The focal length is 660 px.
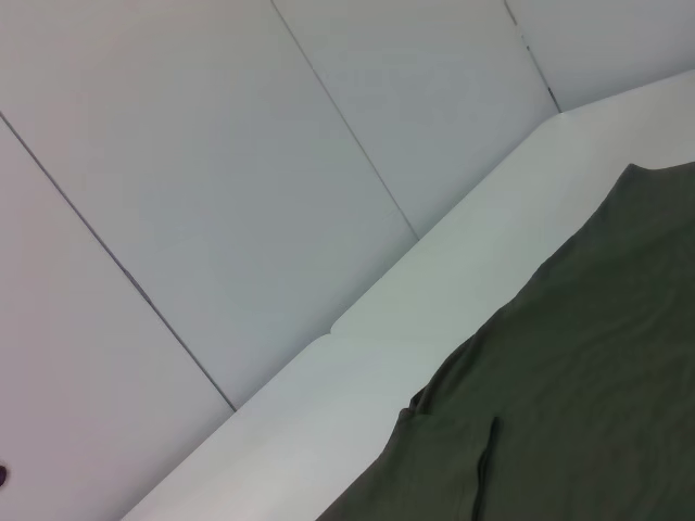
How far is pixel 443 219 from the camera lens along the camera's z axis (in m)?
1.039

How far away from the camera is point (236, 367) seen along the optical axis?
88.4 cm

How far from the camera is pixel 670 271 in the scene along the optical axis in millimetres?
549

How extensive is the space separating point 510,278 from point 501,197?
10.83 inches

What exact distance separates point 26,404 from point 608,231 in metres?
0.660

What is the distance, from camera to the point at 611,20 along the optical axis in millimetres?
1005

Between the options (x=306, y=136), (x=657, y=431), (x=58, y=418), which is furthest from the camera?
(x=306, y=136)

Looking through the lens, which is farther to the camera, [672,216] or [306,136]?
[306,136]

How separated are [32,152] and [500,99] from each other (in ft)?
2.387

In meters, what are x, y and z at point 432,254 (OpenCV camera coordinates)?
(0.112, -0.012, 0.933)

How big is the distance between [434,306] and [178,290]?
0.326m

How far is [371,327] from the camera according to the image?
2.754 feet

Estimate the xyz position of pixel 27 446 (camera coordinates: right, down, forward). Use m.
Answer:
(-0.368, 0.208, 0.751)

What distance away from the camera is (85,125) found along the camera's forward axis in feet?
2.557

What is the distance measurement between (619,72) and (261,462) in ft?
2.656

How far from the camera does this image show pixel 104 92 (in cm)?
79.0

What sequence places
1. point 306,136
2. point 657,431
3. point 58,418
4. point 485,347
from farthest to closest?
point 306,136 → point 58,418 → point 485,347 → point 657,431

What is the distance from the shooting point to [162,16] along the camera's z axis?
82.1 centimetres

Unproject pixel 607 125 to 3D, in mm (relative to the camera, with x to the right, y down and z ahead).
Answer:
(368, -199, 962)

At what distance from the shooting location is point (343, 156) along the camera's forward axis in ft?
3.167

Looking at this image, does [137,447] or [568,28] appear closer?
[137,447]

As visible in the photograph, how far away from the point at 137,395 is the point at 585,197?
596 millimetres

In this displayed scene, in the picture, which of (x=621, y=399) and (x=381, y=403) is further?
(x=381, y=403)
